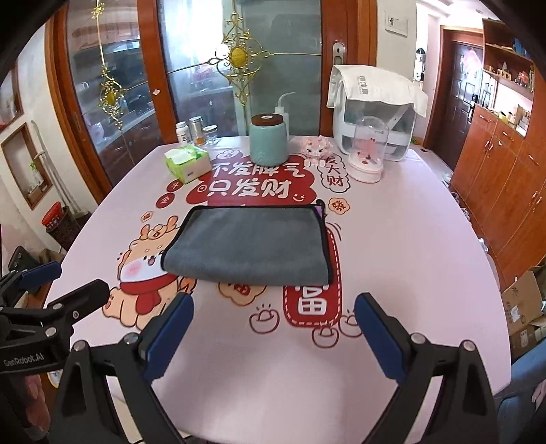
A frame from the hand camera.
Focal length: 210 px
- depth of the spot at (205, 130): 687 mm
- closer: the spot at (258, 134) or the spot at (202, 97): the spot at (258, 134)
- range to the spot at (449, 252): 349 mm
- shallower of the spot at (380, 129) and the spot at (253, 404): the spot at (253, 404)
